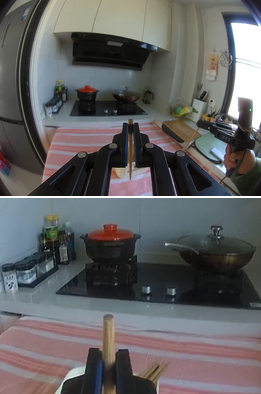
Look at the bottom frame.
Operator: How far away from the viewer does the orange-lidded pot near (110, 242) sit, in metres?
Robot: roughly 0.995 metres
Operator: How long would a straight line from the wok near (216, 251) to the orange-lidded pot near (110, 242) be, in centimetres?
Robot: roughly 39.6 centimetres
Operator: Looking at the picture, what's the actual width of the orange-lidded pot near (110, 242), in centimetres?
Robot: roughly 14.6 centimetres
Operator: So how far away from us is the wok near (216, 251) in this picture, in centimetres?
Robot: roughly 83.1 centimetres
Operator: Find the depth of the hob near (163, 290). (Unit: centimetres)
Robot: roughly 95.5 centimetres
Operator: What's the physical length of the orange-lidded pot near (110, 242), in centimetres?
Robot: roughly 20.6 centimetres
